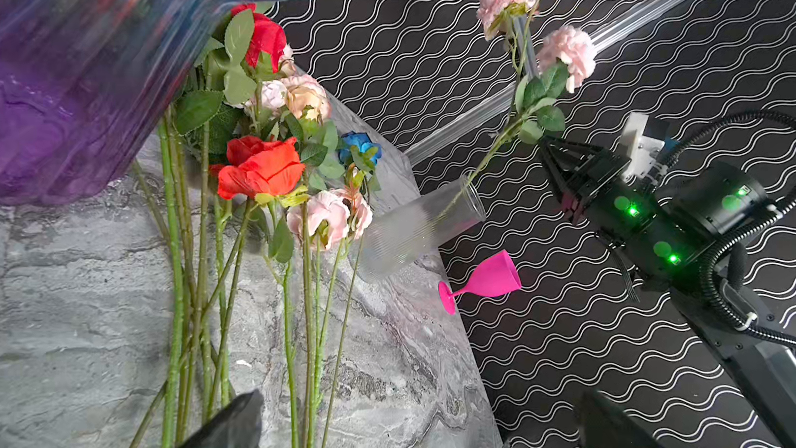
### If the arm is centered on the red rose at column 266, row 168 and needs to be centered on the vase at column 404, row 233, does it move left or right in the camera view?
right

### Which side edge of the image is the red rose at column 266, row 168 not close to, right or left?
right

### If the camera were focused on the red rose at column 266, row 168, would switching to the vase mean focusing farther away?
yes

### If someone wrongly assumed the vase and the red rose at column 266, row 168 were equally far from the camera, would they overestimate or underestimate how big the vase is compared with the red rose at column 266, row 168?
underestimate

